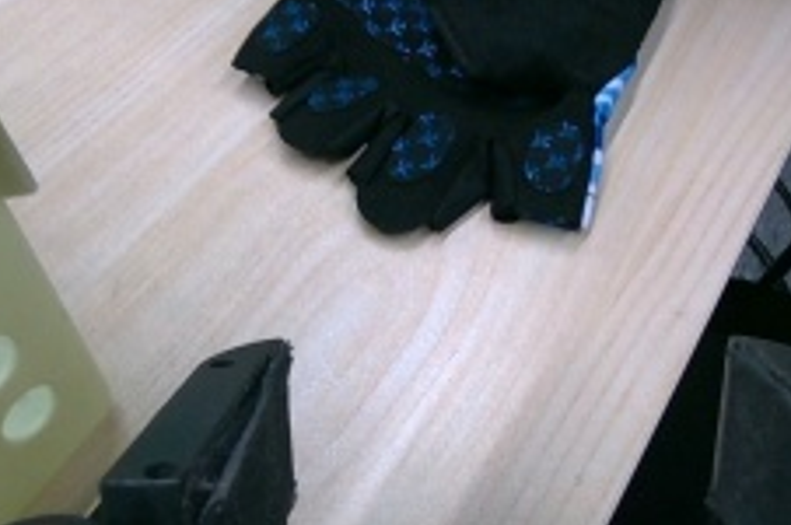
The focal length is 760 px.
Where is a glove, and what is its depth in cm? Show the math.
Pixel: (439, 50)
Opposite edges: (257, 75), (624, 75)
Apparent size = 624 - 257 = 367 px
Real size ~ 8.5 cm
Depth = focal length * real size / apparent size = 760 * 8.5 / 367 = 17.6 cm
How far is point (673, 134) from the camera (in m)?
0.184
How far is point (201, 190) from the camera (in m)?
0.165
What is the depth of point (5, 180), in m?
0.087
